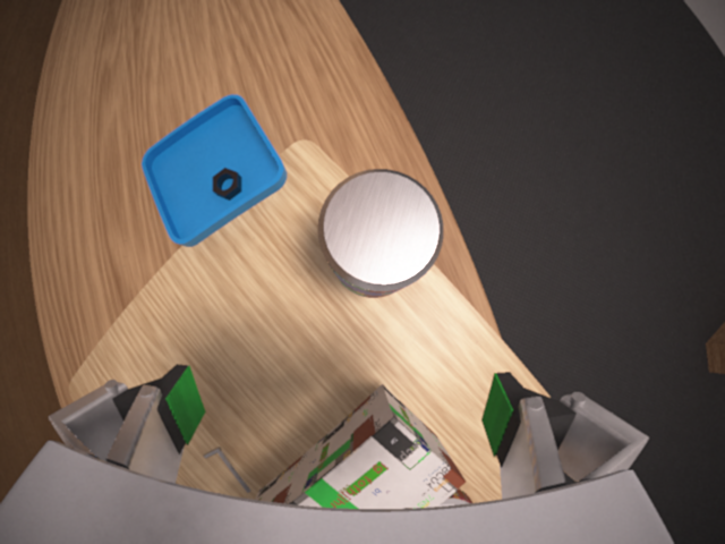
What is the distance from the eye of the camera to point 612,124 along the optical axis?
131.4 centimetres

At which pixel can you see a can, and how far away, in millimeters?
(380, 231), 191 millimeters

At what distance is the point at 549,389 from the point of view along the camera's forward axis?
3.825 feet

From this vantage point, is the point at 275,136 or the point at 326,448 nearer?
the point at 326,448

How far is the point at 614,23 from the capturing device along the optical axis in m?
1.43

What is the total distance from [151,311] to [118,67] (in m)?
0.35

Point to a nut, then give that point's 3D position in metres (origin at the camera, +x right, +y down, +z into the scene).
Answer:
(224, 177), at (-0.131, -0.090, 0.297)

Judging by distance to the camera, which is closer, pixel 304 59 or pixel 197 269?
pixel 197 269

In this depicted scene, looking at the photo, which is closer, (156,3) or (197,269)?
(197,269)

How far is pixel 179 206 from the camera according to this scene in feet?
0.99

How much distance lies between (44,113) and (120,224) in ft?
1.00

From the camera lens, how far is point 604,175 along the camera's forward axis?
1.28 m

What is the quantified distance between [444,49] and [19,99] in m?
1.63

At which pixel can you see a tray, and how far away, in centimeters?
(199, 159), 30.6 centimeters

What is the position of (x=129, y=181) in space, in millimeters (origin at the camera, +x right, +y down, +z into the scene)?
(-259, -100, 307)

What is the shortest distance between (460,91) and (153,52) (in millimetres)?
1307

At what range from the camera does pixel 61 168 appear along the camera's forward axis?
0.31 metres

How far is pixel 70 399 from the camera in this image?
27.7 centimetres

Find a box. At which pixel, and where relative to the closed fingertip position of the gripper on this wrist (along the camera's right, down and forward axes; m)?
(370,462), offset (0.013, 0.077, 0.085)

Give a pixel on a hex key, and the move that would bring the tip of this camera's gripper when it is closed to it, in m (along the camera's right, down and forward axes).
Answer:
(229, 466), offset (-0.119, 0.145, 0.169)

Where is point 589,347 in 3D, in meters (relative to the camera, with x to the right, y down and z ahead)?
(0.957, 0.317, 1.186)

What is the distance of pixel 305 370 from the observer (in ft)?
0.94
